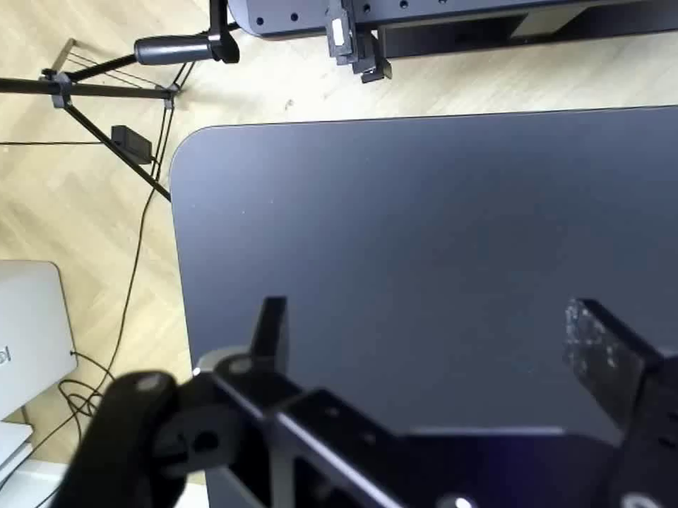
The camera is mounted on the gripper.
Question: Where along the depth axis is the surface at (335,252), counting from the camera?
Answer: Looks like 49.3 centimetres.

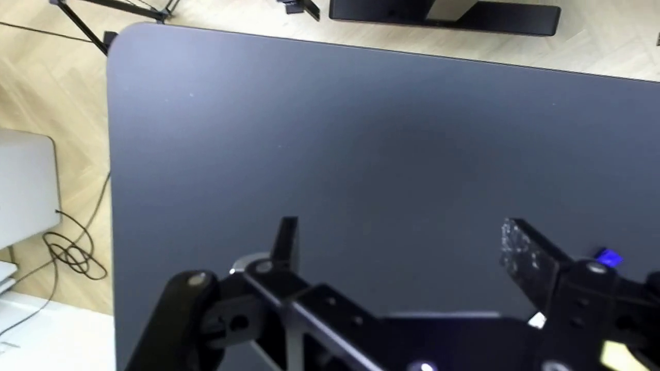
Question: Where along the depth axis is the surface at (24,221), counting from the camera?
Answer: Looks like 138.2 centimetres.

